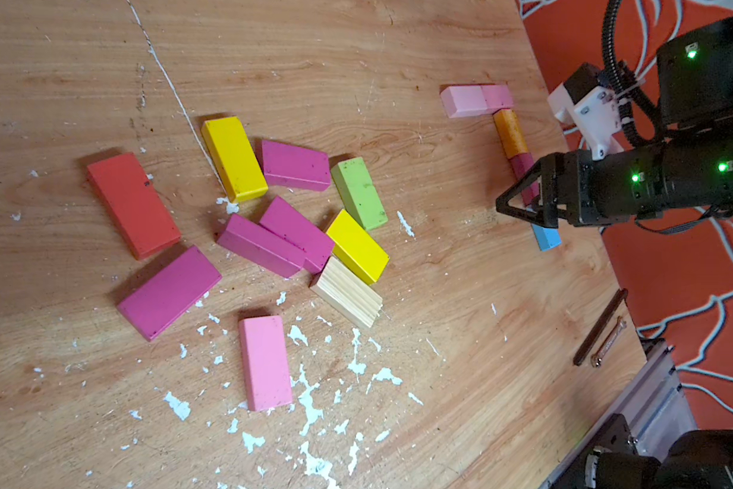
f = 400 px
The lone magenta block located at [169, 290] or the loose building blocks, which one's closer? The lone magenta block.
The light pink block located at [266, 361]: how wide (centimetres)? 3.2 cm.
Which of the red block located at [132, 204] or the green block located at [358, 190] is the shorter distance from the camera? The red block.
closer to camera: the light pink block located at [266, 361] or the light pink bar? The light pink block.
